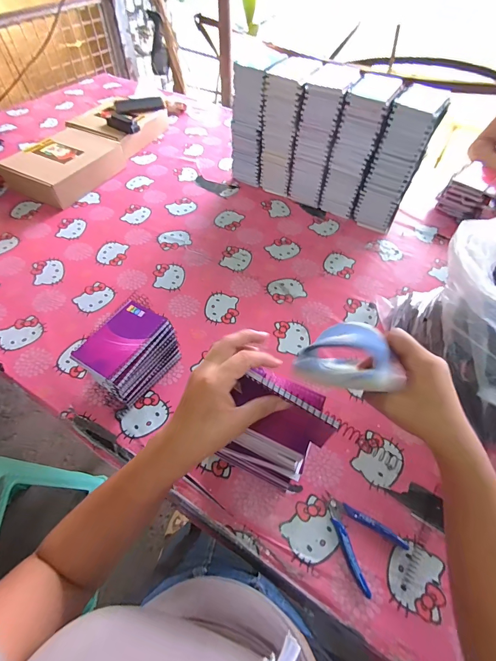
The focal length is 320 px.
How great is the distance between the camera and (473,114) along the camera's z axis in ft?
4.565

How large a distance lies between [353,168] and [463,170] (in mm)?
386

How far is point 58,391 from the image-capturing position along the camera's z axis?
1.861 feet

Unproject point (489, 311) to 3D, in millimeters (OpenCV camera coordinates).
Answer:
(351, -28, 462)

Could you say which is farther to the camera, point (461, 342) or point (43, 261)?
point (43, 261)

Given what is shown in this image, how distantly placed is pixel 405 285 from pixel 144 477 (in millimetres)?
688

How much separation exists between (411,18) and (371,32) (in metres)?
0.163

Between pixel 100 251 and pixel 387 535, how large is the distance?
2.659 ft

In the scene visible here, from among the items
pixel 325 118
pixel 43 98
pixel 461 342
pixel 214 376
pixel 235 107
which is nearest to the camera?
pixel 214 376

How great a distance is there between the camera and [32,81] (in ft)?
4.249

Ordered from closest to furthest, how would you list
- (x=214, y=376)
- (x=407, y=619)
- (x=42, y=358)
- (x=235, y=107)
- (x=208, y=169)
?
1. (x=214, y=376)
2. (x=407, y=619)
3. (x=42, y=358)
4. (x=235, y=107)
5. (x=208, y=169)

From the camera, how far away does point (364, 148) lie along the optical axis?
0.730 m

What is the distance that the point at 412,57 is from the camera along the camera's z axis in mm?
1397

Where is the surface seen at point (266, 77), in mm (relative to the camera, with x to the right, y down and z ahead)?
(43, -595, 745)

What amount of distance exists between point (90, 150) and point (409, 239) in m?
0.931

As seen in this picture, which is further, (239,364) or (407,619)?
(407,619)

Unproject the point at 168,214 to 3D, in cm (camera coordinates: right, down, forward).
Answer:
(-22.2, -32.3, 88.3)

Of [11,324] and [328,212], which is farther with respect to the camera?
[328,212]

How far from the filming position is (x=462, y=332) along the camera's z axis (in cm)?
49.8

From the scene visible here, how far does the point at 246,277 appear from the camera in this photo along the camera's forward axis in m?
0.745

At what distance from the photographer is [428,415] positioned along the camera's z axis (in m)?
0.282

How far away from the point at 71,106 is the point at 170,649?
1.725 metres

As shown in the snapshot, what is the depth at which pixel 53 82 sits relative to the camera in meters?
1.372
